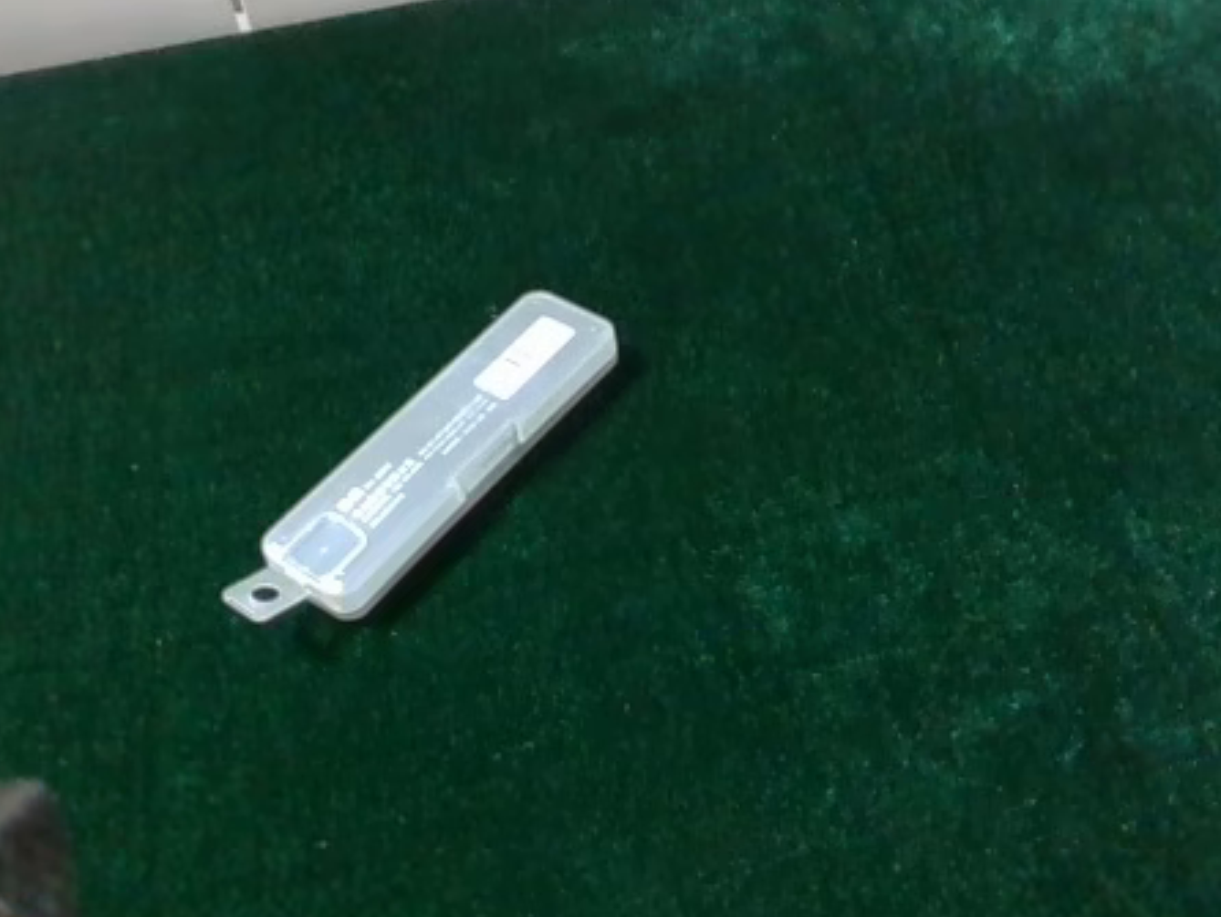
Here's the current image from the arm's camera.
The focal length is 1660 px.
how wide would u say the pale translucent bar is
a. 26 mm b. 39 mm c. 92 mm d. 60 mm
=> b. 39 mm
Looking at this photo, what's the depth of the pale translucent bar?
a. 785 mm b. 1246 mm c. 1979 mm d. 494 mm
=> d. 494 mm
